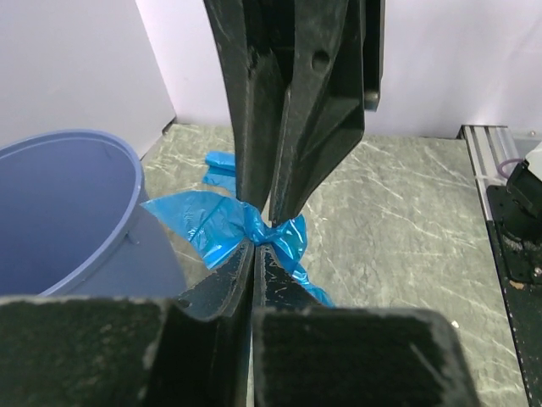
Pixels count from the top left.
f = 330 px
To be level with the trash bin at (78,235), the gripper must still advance 19.4 centimetres.
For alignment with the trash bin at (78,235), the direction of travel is left.
